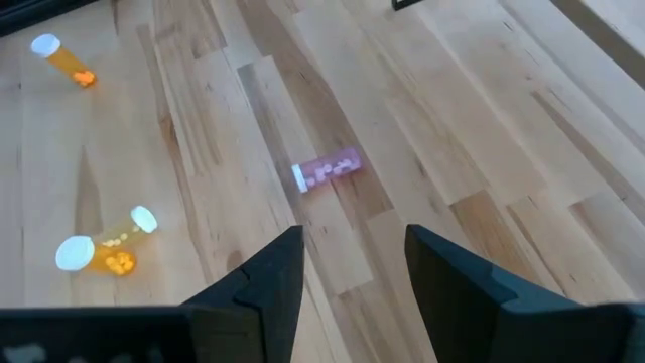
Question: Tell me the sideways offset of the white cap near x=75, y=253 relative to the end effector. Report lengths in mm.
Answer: 207 millimeters to the left.

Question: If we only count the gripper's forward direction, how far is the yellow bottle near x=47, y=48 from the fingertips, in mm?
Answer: 280 millimeters.

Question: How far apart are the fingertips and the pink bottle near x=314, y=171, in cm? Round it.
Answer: 21 centimeters.

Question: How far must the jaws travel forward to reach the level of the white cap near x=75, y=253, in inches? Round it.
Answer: 5 inches.

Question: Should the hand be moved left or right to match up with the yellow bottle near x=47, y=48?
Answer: Left.

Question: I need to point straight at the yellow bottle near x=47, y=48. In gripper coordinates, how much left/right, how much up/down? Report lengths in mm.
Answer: 314 millimeters to the left and 67 millimeters up.

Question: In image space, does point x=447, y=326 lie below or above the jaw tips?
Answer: Below.

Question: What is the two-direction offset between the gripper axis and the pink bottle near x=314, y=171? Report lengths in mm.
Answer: 24 millimeters to the left and 46 millimeters down.

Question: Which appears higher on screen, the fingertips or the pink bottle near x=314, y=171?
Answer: The pink bottle near x=314, y=171.

